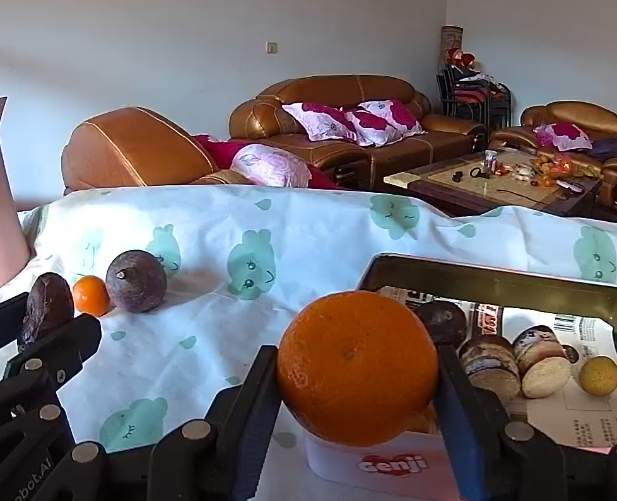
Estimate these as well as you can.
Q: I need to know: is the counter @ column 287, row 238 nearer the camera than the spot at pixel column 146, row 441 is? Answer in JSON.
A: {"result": false}
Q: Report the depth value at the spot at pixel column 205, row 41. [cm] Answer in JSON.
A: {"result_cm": 231}
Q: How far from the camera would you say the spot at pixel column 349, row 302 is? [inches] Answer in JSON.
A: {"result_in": 4}
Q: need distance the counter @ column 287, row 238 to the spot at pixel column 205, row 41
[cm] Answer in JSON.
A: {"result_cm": 254}
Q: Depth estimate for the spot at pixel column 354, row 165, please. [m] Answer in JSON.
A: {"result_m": 2.23}
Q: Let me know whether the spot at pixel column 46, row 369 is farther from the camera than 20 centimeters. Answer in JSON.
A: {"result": false}
